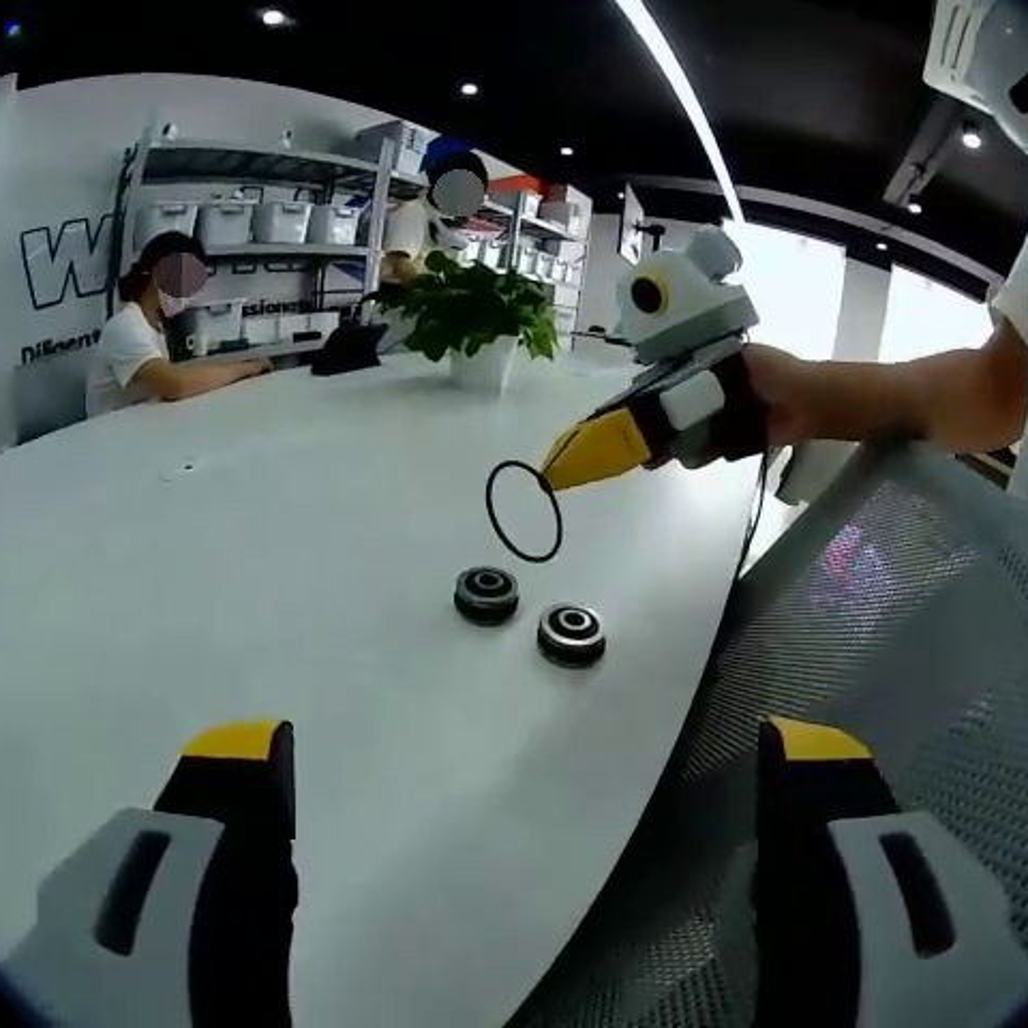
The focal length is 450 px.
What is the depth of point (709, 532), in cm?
45.5
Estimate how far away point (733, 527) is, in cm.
47.6
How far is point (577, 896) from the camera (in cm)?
13.6
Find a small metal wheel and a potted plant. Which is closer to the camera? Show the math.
Small metal wheel: pixel (489, 590), depth ~ 28.9 cm
Potted plant: pixel (470, 311), depth ~ 84.6 cm
Comparison: 28.9 < 84.6
Closer: small metal wheel
